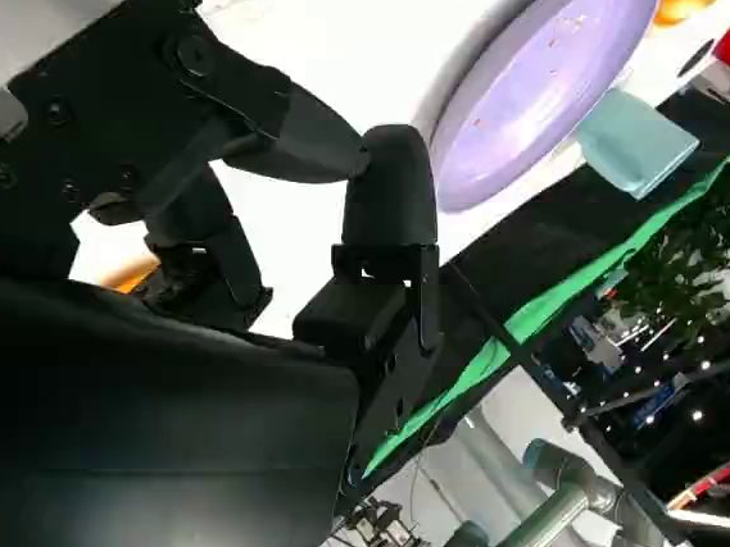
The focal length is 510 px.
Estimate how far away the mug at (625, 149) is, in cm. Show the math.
True span ≈ 8.0 cm
Endpoints: (603, 175), (658, 112)
Apparent span = √((658 − 603)² + (175 − 112)²) = 84 px
Depth = focal length × true span / apparent span = 510 × 8.0 / 84 = 48.6 cm
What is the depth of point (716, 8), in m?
0.53
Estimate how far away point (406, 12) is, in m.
0.21
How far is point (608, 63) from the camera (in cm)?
37.5
